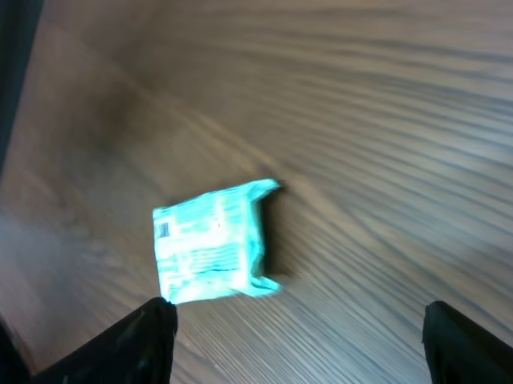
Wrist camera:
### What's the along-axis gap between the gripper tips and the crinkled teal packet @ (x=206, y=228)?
0.132 meters from the fingertips.

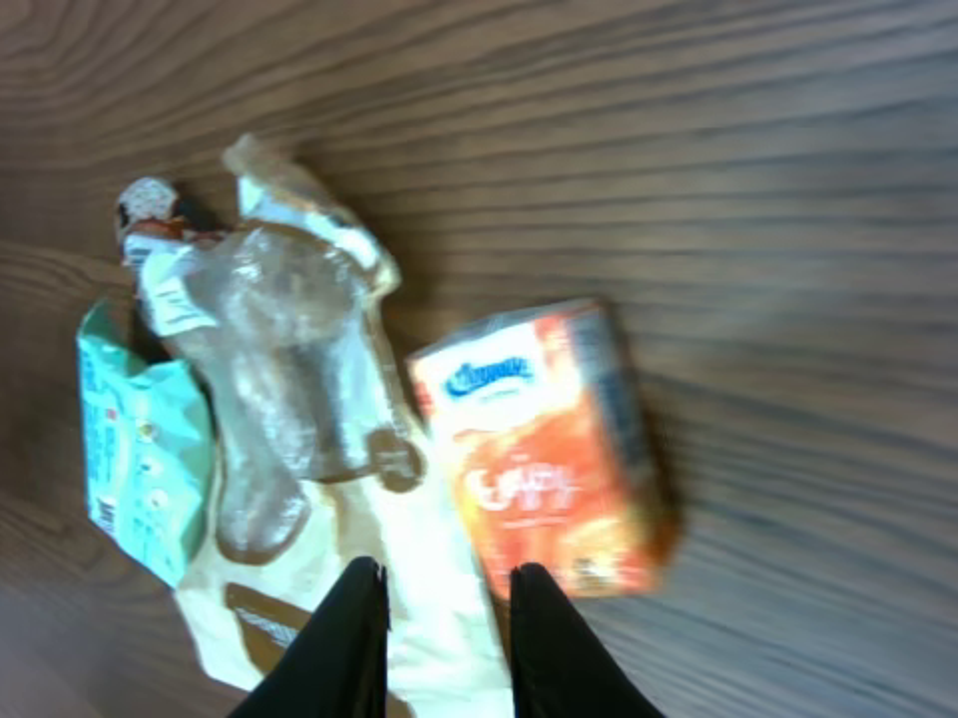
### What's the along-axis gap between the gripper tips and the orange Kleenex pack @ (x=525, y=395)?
0.077 meters from the fingertips.

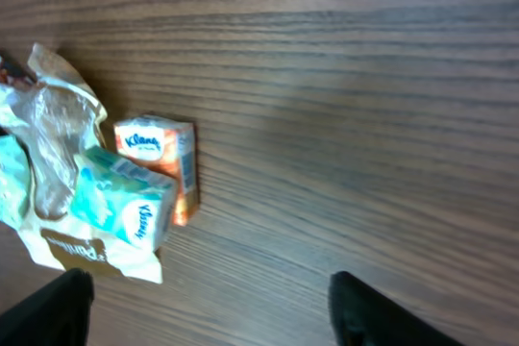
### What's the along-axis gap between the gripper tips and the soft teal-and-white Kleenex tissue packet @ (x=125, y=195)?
0.101 meters from the fingertips.

